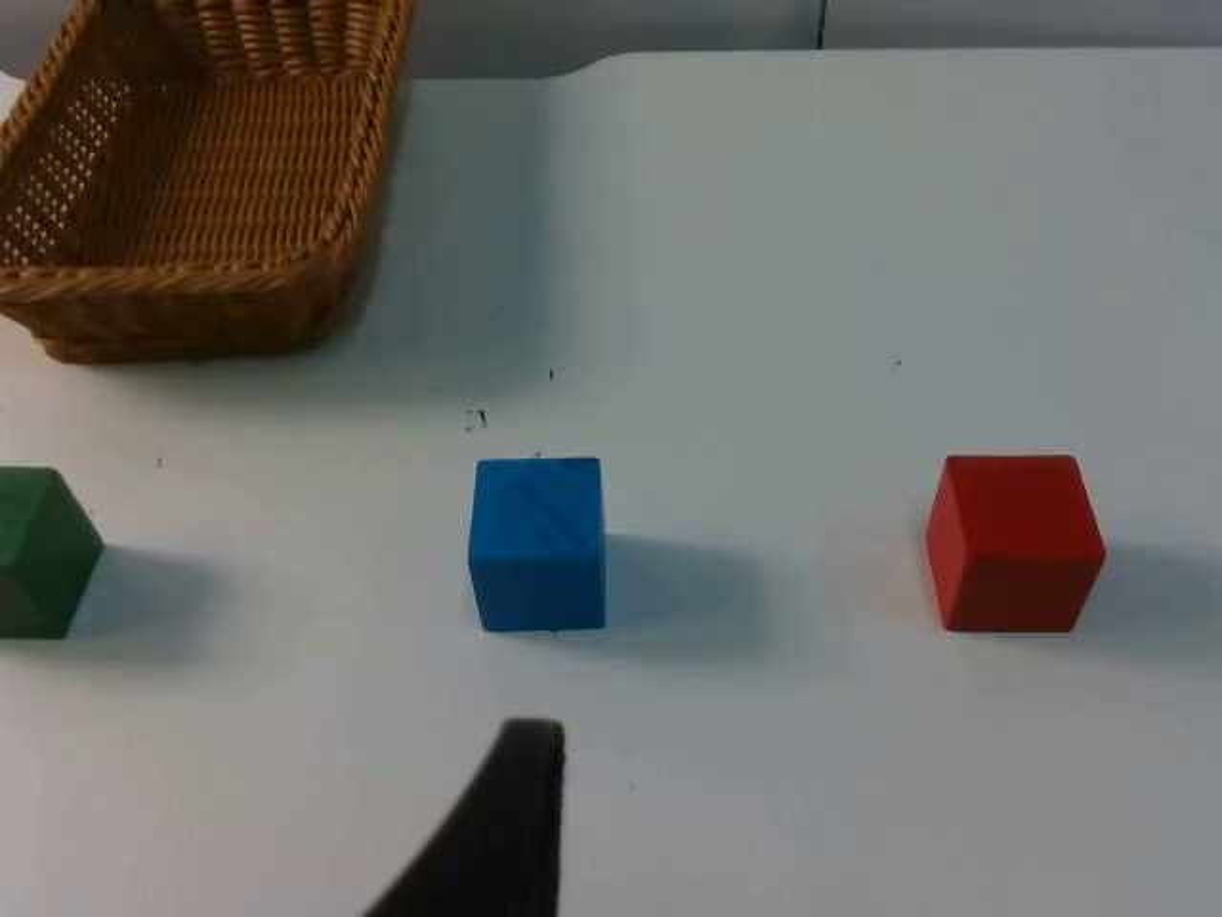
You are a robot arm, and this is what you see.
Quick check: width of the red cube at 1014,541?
6.9 centimeters

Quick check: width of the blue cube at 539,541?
5.0 centimeters

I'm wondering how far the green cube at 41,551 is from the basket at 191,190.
28.2 centimeters

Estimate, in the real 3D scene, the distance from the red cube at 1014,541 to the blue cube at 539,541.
17.2 centimeters

